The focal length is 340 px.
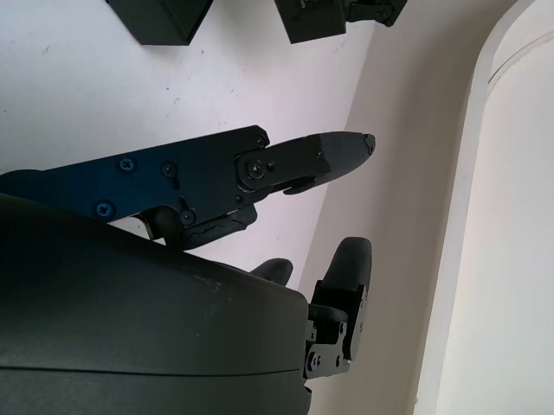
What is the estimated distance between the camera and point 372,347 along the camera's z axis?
512mm

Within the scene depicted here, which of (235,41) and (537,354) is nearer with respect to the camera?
(235,41)

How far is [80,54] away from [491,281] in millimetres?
594

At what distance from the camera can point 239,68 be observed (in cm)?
32.9

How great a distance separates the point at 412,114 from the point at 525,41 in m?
0.274

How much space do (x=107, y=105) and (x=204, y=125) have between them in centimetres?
10.3

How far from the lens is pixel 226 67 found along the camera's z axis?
1.029 ft

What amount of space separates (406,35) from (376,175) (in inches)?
12.44

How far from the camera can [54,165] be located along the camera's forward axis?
0.192 m

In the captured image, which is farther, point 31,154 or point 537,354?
point 537,354

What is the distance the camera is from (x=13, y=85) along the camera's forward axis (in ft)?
0.544

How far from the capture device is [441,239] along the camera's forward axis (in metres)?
0.493

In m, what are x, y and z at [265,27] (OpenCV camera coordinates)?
(-0.020, -0.189, 0.352)

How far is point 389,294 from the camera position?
530 millimetres

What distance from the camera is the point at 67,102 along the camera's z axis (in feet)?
0.627

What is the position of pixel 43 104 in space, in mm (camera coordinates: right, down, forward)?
(-129, -56, 180)

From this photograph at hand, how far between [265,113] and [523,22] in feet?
1.800

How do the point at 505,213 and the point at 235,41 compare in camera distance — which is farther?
the point at 505,213

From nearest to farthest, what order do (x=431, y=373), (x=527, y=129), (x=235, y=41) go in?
1. (x=235, y=41)
2. (x=431, y=373)
3. (x=527, y=129)

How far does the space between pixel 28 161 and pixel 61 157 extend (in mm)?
18

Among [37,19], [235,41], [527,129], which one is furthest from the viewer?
[527,129]

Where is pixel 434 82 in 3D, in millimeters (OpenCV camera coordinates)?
(284, -239, 640)

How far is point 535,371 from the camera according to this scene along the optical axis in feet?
1.598
